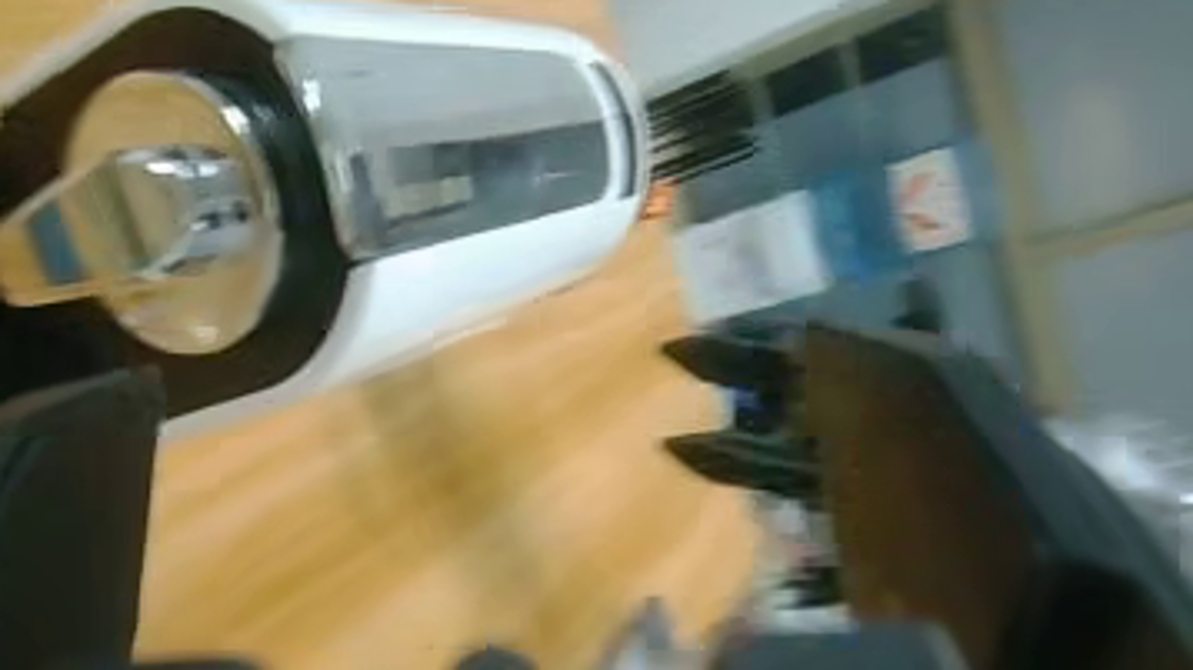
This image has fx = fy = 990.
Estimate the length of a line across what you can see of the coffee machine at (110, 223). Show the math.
Physical size: about 10.2 cm
Endpoints: (49, 49), (184, 432)
Apparent size = sqrt((184 - 49)^2 + (432 - 49)^2) = 406 px
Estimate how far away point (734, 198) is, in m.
2.188
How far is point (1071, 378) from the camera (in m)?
1.965
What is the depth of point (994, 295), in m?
1.994
